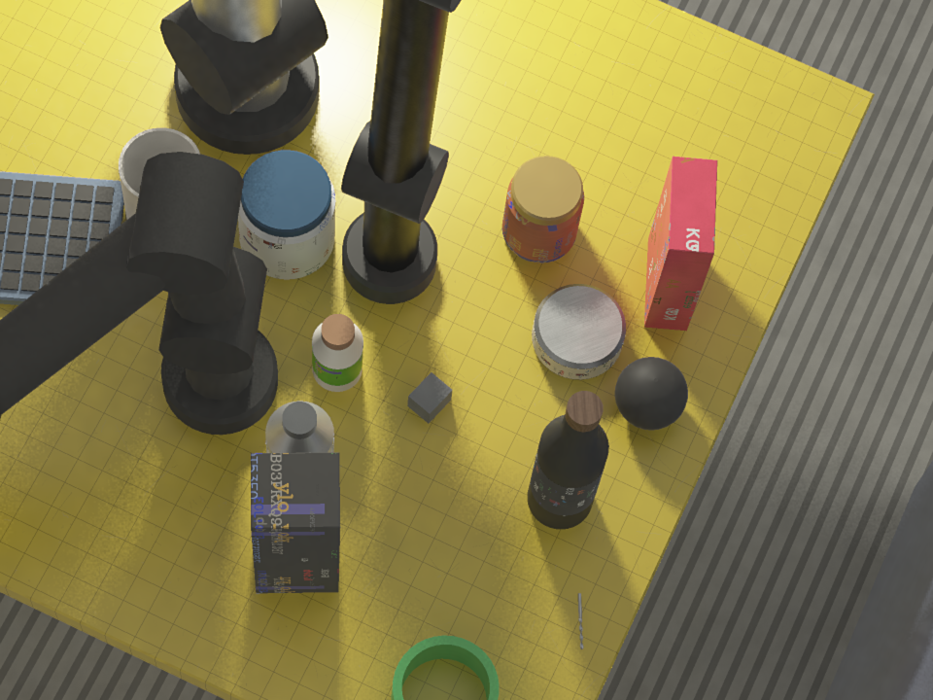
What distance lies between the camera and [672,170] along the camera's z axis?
7.233ft

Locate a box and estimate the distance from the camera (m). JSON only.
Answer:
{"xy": [295, 522], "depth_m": 2.052}

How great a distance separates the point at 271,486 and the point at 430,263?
340mm

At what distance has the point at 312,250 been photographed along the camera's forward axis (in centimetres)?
228.8

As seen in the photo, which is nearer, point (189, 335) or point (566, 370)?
point (189, 335)

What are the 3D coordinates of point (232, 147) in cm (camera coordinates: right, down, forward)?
(-22.1, -19.2, 236.7)

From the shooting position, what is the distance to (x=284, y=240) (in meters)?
2.256

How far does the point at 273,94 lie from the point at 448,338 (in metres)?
0.283

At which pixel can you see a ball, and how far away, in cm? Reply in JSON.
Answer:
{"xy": [651, 393], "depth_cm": 224.5}

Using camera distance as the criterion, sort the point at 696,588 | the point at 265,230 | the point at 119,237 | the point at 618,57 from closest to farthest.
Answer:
1. the point at 119,237
2. the point at 265,230
3. the point at 618,57
4. the point at 696,588

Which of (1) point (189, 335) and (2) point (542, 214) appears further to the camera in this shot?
(2) point (542, 214)

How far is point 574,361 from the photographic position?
2.284 m

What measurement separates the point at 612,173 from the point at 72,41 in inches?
21.16

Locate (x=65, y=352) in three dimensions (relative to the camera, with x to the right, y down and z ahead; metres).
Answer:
(-0.323, 0.002, 2.016)

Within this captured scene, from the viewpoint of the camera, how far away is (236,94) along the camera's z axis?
2264 millimetres

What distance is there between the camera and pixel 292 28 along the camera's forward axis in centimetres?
226.7

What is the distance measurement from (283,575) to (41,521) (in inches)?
9.20

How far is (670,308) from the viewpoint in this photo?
229.4 centimetres

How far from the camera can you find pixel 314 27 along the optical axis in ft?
7.481
